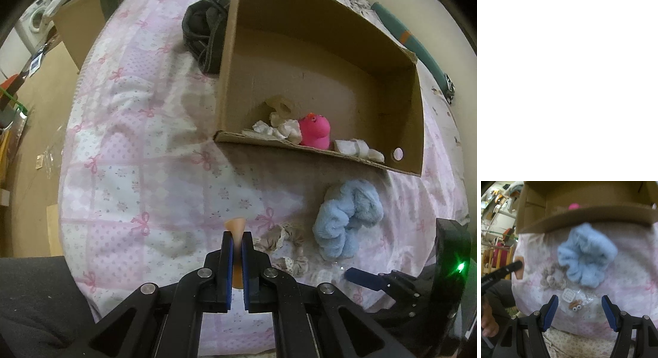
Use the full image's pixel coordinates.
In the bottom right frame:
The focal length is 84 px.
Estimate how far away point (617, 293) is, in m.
0.121
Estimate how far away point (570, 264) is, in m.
0.120
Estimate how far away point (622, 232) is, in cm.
11.5
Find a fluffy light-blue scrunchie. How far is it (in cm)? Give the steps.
Location: (586, 257)
Edge pixels: (565, 241), (605, 270)
Span in pixels = sqrt((605 - 565)**2 + (270 - 241)**2) = 49 px
Physical span ~ 7.4 cm
Depth = focal length * physical span / span in pixels = 84 * 7.4 / 49 = 12.7 cm
